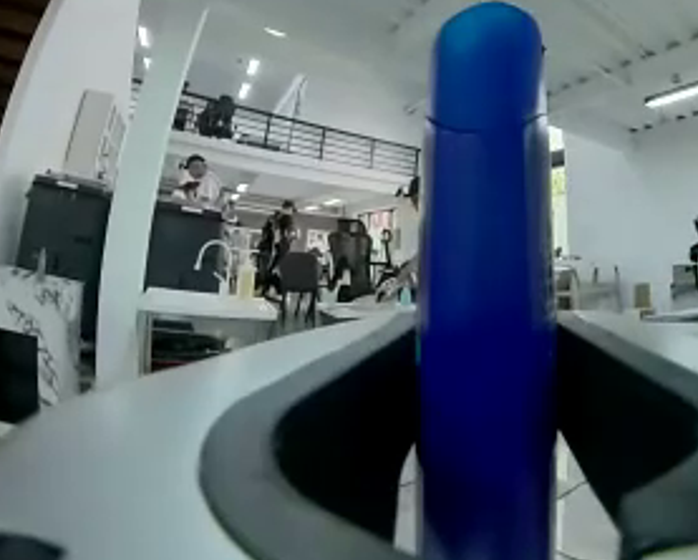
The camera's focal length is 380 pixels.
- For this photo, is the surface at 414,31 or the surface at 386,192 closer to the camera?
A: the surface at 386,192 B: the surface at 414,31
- B
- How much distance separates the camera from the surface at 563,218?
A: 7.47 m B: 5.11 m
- B
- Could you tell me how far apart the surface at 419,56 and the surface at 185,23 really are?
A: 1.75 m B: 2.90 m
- A
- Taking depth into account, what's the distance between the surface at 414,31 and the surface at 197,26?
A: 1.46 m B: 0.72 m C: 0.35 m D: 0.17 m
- A
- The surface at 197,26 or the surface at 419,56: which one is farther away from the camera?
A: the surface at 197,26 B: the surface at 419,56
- B
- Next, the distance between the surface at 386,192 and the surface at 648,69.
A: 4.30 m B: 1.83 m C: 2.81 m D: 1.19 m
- A
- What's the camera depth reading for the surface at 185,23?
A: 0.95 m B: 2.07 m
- B
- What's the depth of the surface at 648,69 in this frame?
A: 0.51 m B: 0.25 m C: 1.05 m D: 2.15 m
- D
